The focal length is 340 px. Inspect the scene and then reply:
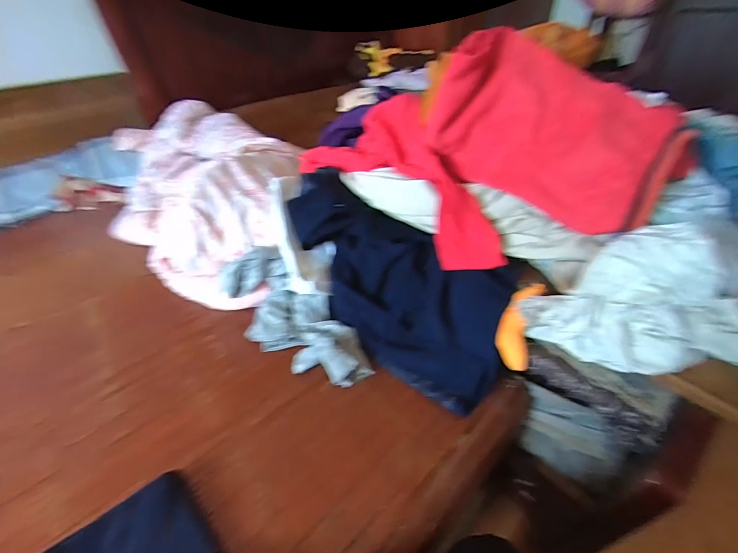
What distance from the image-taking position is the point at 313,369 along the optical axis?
24.87 inches

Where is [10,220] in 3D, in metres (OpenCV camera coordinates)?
(-1.134, -0.179, 1.086)

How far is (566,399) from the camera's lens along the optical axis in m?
0.549

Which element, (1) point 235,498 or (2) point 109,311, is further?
(2) point 109,311

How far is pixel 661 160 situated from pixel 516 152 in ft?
0.655

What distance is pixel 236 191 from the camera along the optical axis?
29.31 inches

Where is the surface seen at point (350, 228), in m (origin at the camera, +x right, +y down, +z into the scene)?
(-0.037, -0.097, 0.690)

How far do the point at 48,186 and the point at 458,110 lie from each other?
59.92 inches

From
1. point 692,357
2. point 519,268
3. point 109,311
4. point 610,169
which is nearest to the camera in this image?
point 692,357

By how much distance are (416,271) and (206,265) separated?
0.445 metres

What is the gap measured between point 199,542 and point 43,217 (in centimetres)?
123.5

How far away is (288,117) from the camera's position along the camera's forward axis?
1.663m

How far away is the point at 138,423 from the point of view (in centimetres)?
53.8

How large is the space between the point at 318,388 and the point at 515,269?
405 mm

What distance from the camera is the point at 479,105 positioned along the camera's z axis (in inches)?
23.23

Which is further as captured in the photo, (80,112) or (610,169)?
(80,112)

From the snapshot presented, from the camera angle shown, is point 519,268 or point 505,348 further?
point 519,268

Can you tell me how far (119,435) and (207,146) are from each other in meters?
0.916

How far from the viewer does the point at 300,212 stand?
27.13 inches

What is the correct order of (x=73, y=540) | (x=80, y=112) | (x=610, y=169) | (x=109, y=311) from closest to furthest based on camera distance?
(x=73, y=540) → (x=610, y=169) → (x=109, y=311) → (x=80, y=112)

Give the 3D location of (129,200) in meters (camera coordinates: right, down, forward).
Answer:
(-0.778, -0.248, 1.117)

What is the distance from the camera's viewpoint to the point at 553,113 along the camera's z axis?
0.554 meters

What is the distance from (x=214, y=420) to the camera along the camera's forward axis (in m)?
0.548
